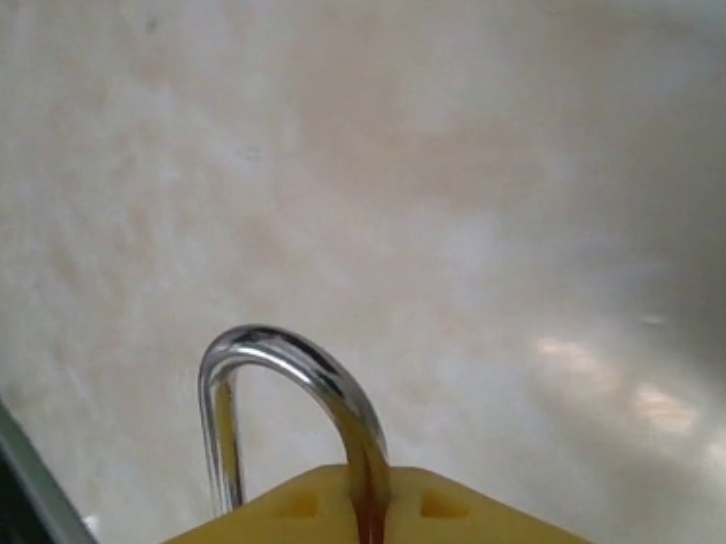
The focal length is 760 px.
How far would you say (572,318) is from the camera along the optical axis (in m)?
0.13

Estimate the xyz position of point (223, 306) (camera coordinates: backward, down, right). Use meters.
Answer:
(-0.204, 0.009, -0.037)

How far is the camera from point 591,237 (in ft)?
0.40

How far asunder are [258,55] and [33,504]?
24.6 cm

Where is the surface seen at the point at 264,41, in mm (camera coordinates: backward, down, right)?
(-175, -54, -23)

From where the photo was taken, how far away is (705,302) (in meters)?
0.11

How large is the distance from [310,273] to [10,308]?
0.701 ft

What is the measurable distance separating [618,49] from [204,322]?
13.8 centimetres

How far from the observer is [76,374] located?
0.29 metres

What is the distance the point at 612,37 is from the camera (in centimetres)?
11.3

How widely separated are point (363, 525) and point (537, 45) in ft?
0.27

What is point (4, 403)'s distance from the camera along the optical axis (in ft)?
1.18

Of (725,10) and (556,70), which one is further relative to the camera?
(556,70)

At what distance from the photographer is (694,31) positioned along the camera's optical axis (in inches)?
4.09

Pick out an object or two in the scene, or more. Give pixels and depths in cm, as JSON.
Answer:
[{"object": "padlock", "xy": [266, 341], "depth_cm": 8.5}]

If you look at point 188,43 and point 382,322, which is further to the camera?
point 188,43

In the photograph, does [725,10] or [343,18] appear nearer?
[725,10]

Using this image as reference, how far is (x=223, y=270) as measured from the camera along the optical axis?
20.1 centimetres
